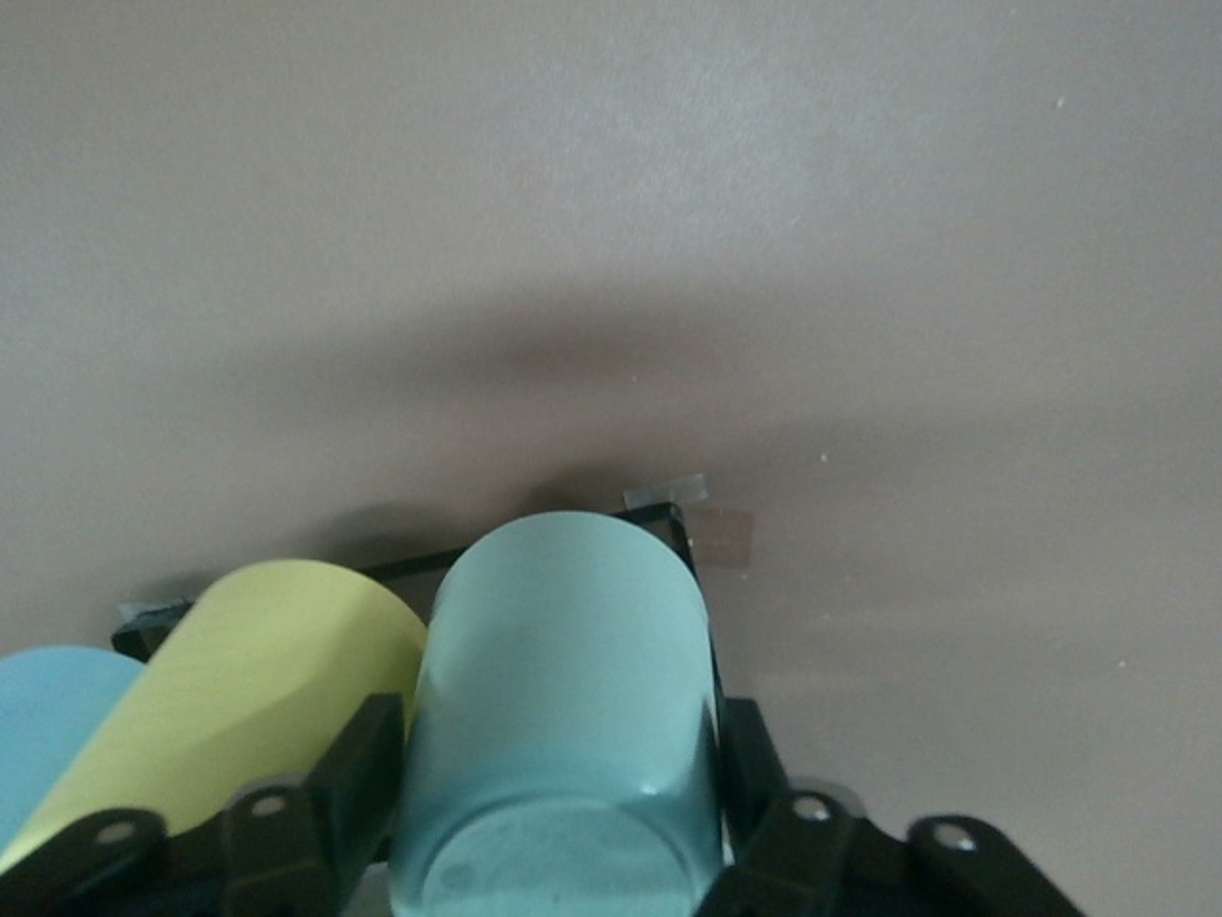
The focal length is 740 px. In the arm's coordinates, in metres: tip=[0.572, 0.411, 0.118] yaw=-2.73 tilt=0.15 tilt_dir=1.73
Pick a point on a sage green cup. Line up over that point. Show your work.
Sage green cup: pixel (556, 669)
Spot straight below the gripper: (567, 730)
Offset right in the image: about -0.001 m
Offset up in the image: about 0.023 m
Image right, in the arm's axes = (cos(yaw), sin(yaw)) = (cos(-2.73), sin(-2.73)) = (-0.916, -0.400)
Image up, in the arm's axes = (-sin(yaw), cos(yaw)) = (0.400, -0.916)
Move = offset right * image right + offset up * image up = -0.001 * (-0.916, -0.400) + 0.023 * (0.400, -0.916) = (0.010, -0.021) m
New position = tip + move = (0.572, 0.411) + (0.010, -0.021) = (0.582, 0.390) m
Length of the move = sqrt(0.010^2 + (-0.021)^2) = 0.023 m
Lined up already (within 0.02 m)? 0.023 >= 0.02, so no
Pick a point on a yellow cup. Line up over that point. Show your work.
Yellow cup: pixel (270, 669)
Spot straight below the gripper: (567, 730)
Offset right in the image: about -0.068 m
Offset up in the image: about 0.012 m
Image right, in the arm's axes = (cos(yaw), sin(yaw)) = (cos(-2.73), sin(-2.73)) = (-0.916, -0.400)
Image up, in the arm's axes = (-sin(yaw), cos(yaw)) = (0.400, -0.916)
Move = offset right * image right + offset up * image up = -0.068 * (-0.916, -0.400) + 0.012 * (0.400, -0.916) = (0.067, 0.016) m
New position = tip + move = (0.572, 0.411) + (0.067, 0.016) = (0.639, 0.427) m
Length of the move = sqrt(0.067^2 + 0.016^2) = 0.069 m
Lined up already (within 0.02 m)? 0.069 >= 0.02, so no
